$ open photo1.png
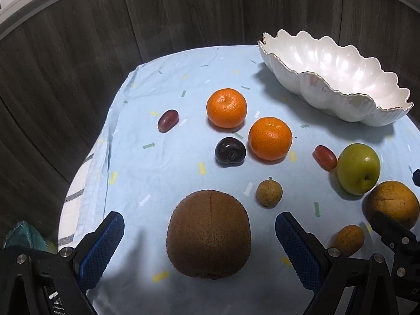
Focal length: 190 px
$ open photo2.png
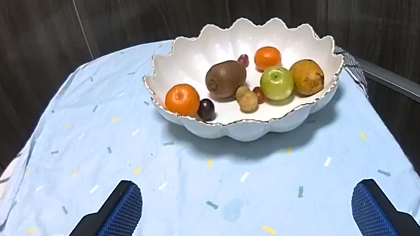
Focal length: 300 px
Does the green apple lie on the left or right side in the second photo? right
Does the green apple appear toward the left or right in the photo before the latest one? right
